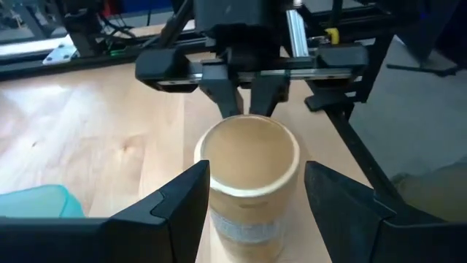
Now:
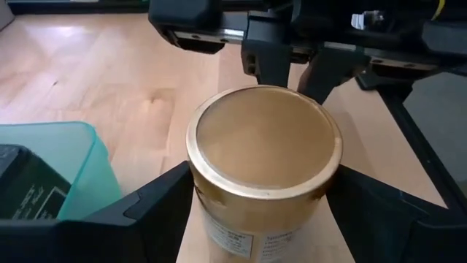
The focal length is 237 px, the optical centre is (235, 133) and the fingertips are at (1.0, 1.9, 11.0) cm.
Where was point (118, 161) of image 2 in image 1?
[96, 209]
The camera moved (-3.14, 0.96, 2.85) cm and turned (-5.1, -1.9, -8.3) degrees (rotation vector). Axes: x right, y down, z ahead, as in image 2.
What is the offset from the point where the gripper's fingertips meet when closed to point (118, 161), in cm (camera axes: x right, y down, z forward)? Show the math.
Match in image 1: (96, 209)
Lens distortion: small
Corrected for the turn = (96, 209) rotated by (5.1, 1.9, 8.3) degrees = (101, 166)
Disparity in x = 101 - 118 = -17 px
Pixels from centre = 101 - 235 = -134 px
Depth = (focal length * move right - pixels from centre * move ahead) / disparity = (237 * (-3.14) - (-134) * 2.85) / (-17) = (-744.18 - (-381.9)) / (-17) = -362.28 / (-17) = 21.3 cm
Right of the camera = (x - centre x) * depth / focal length = (118 - 235) * 21.3 / 237 = -10.5 cm
Down from the camera = (y - centre y) * depth / focal length = (161 - 133) * 21.3 / 237 = 2.5 cm
From the fingertips = (right, down, depth) - fingertips = (-10.5, 2.5, 21.3) - (1.0, 1.9, 11.0) = (-11.5, 0.6, 10.3) cm
Between the fingers? no
